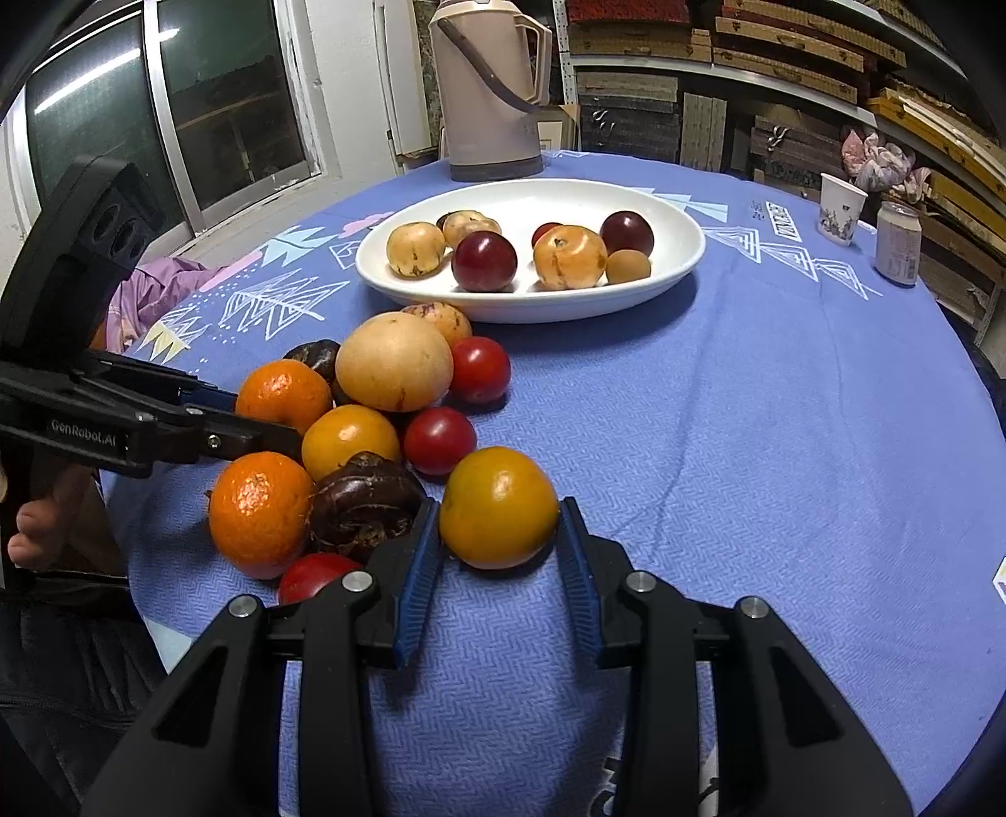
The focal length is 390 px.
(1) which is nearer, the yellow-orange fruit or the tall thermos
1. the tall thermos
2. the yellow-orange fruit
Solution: 2
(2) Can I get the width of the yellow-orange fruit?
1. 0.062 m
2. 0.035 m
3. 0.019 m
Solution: 2
